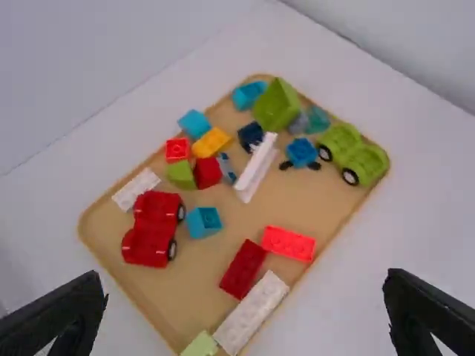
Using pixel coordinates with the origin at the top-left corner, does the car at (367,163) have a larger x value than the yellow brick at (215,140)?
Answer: yes
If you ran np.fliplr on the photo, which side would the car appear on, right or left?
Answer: left
